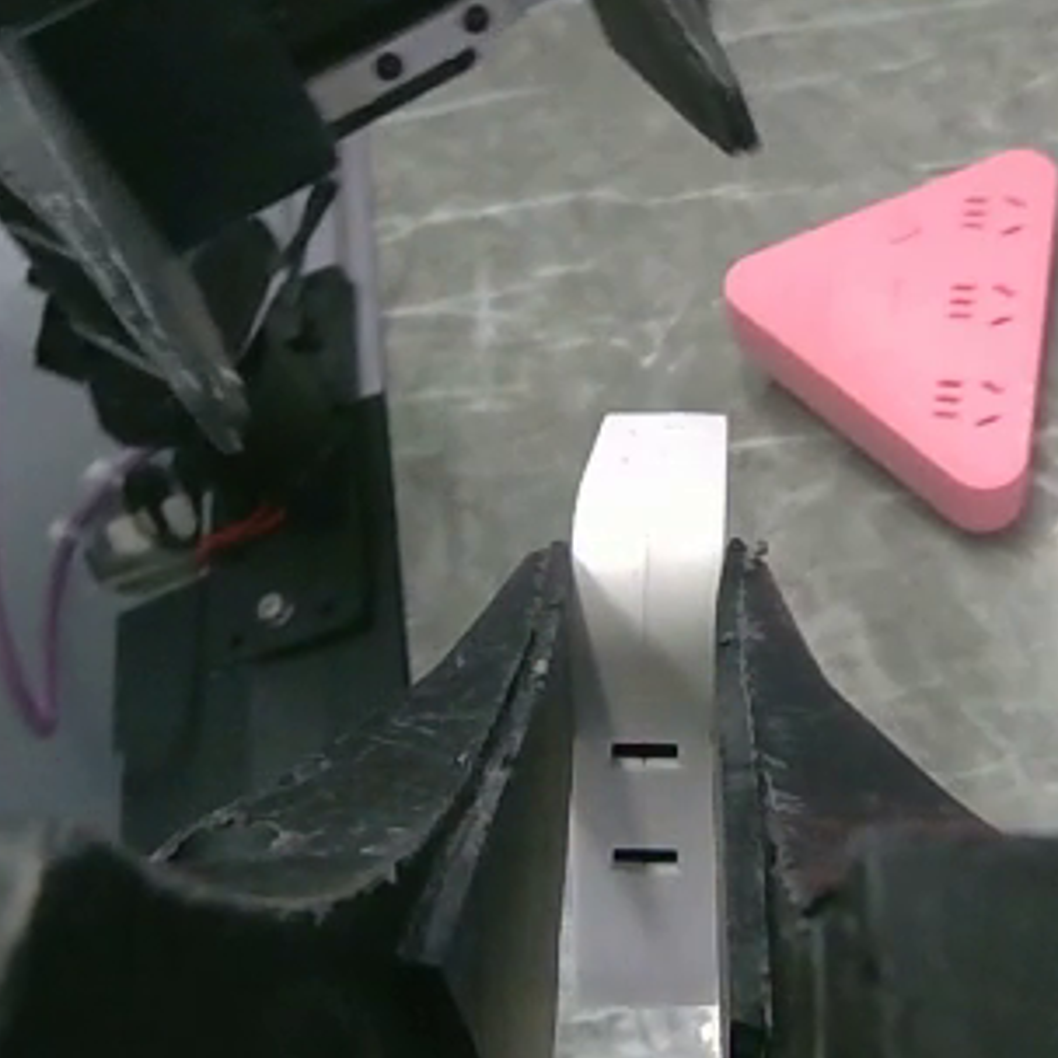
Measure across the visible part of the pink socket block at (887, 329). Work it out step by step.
Real span: about 11.0 cm
Endpoints: (731, 314), (1040, 344)
Span in the image = sqrt((1040 - 731)^2 + (344 - 314)^2) = 310 px
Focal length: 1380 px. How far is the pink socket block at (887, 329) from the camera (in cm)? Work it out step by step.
Depth = focal length * real span / span in the image = 1380 * 11.0 / 310 = 49.0 cm
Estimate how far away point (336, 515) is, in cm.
56.2
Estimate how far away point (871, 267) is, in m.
0.503
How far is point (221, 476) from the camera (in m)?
0.555
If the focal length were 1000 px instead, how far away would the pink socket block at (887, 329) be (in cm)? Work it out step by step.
Depth = focal length * real span / span in the image = 1000 * 11.0 / 310 = 35.5 cm
